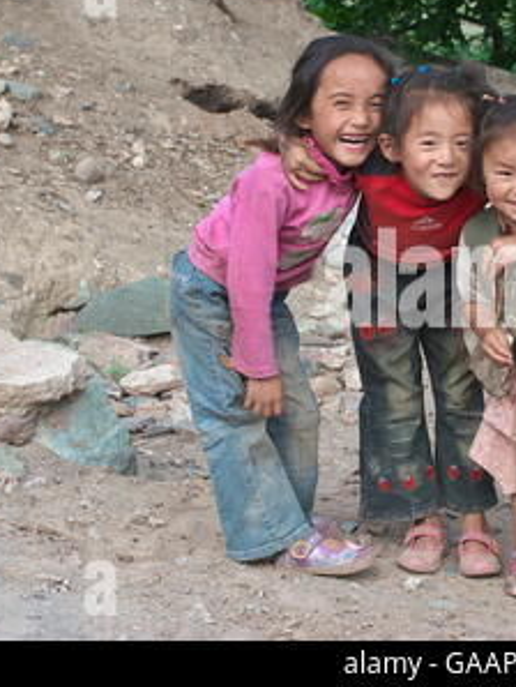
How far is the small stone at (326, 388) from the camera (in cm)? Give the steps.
Endpoints: (313, 390), (339, 379)
Real size ≈ 10.8 cm
Apparent size = √((339 - 313)² + (390 - 379)²) = 28 px
Focal length ≈ 1380 px
Distance from the camera = focal length × real size / apparent size = 1380 × 10.8 / 28 = 532.3 cm
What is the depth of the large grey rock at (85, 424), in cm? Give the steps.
Endpoints: (35, 436), (131, 436)
Real size ≈ 28.6 cm
Apparent size = 131 - 35 = 96 px
Distance from the camera = focal length × real size / apparent size = 1380 × 28.6 / 96 = 411.1 cm
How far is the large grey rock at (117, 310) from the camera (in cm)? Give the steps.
Endpoints: (74, 320), (169, 319)
Real size ≈ 38.9 cm
Apparent size = √((169 - 74)² + (320 - 319)²) = 95 px
Distance from the camera = focal length × real size / apparent size = 1380 × 38.9 / 95 = 565.1 cm
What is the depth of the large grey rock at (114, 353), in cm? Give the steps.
Endpoints: (72, 342), (153, 357)
Real size ≈ 32.0 cm
Apparent size = √((153 - 72)² + (357 - 342)²) = 82 px
Distance from the camera = focal length × real size / apparent size = 1380 × 32.0 / 82 = 538.5 cm
